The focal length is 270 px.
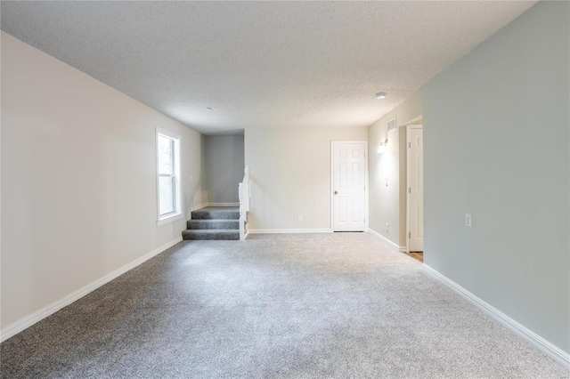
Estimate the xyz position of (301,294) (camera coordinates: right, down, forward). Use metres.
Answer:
(0.18, 1.11, 2.90)

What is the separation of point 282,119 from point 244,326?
402 cm

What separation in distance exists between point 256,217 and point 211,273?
8.84 ft

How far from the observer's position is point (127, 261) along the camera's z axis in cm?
377

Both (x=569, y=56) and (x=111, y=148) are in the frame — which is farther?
(x=111, y=148)

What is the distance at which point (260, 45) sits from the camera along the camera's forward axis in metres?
2.45

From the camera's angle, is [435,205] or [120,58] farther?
[435,205]

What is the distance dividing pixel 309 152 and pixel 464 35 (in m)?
4.00

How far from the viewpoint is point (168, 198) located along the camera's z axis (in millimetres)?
5289

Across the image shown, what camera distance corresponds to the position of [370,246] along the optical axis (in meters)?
4.90

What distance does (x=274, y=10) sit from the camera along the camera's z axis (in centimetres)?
195

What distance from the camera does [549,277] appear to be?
6.11 feet

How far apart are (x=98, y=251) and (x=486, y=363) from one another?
3803 millimetres

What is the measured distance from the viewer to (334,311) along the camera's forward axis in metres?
2.50

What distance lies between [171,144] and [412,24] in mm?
4645

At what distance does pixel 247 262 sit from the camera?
4047 mm

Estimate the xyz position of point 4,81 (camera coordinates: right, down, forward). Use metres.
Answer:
(-2.24, -0.86, 2.18)

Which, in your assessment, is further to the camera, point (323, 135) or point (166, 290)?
point (323, 135)

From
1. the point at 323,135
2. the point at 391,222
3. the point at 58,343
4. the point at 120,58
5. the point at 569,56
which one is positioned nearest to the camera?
the point at 569,56

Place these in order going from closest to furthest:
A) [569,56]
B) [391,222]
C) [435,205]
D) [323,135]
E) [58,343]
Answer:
[569,56] < [58,343] < [435,205] < [391,222] < [323,135]

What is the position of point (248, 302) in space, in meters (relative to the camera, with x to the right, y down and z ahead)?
(-0.36, 1.12, 2.71)

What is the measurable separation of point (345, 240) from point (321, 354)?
12.0 ft

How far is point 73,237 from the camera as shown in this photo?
2846mm
